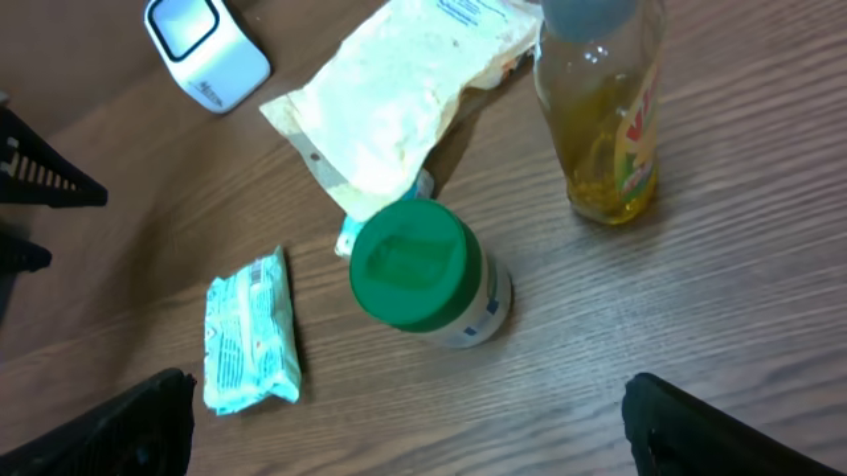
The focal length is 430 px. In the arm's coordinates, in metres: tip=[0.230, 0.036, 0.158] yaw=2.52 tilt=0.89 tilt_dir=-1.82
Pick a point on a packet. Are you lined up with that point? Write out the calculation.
Packet: pixel (252, 368)
Spot straight below the gripper: (545, 403)
Gap right in the image ≈ -0.200 m
Gap up in the image ≈ 0.024 m
Image right, in the arm's axes = (cos(yaw), sin(yaw)) = (cos(2.52), sin(2.52)) = (-0.813, 0.582)
Image up, in the arm's axes = (-sin(yaw), cos(yaw)) = (-0.582, -0.813)
Move = gap right × image right + gap up × image up = -0.200 × (-0.813, 0.582) + 0.024 × (-0.582, -0.813) = (0.149, -0.136) m
New position = tip + move = (0.230, 0.036) + (0.149, -0.136) = (0.379, -0.100) m
Distance to move = √(0.149² + (-0.136)²) = 0.202 m
Lined up (within 0.02 m)? 0.202 ≥ 0.02, so no
